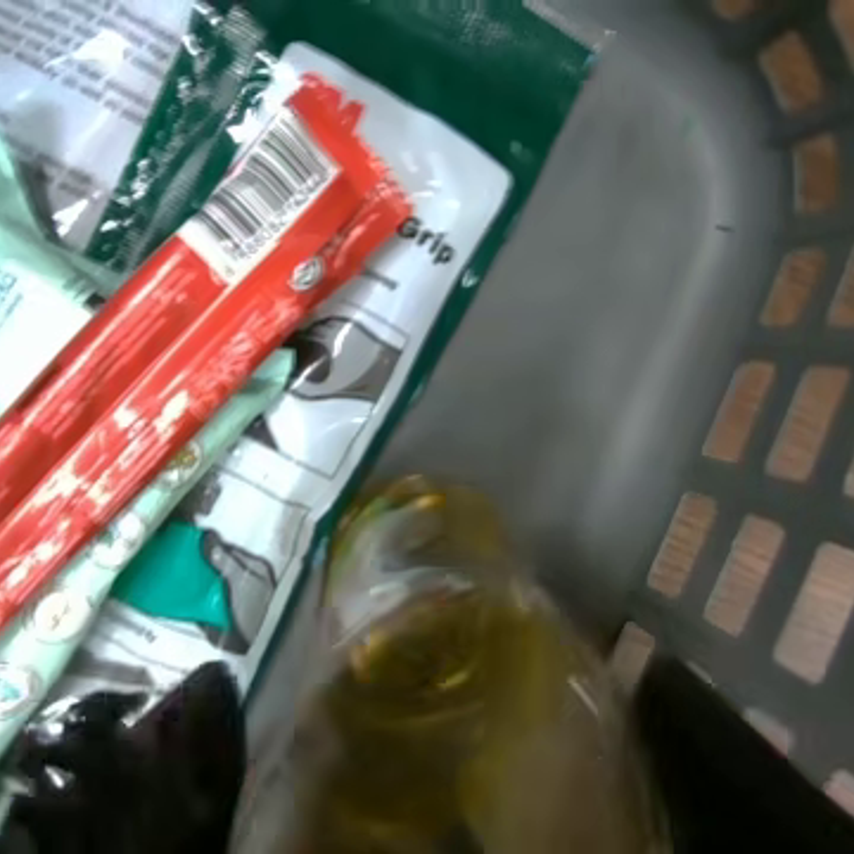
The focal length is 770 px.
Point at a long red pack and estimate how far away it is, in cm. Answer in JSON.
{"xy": [307, 205], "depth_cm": 15.2}
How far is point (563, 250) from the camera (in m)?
0.197
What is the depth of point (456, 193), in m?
0.185
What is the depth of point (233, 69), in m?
0.172
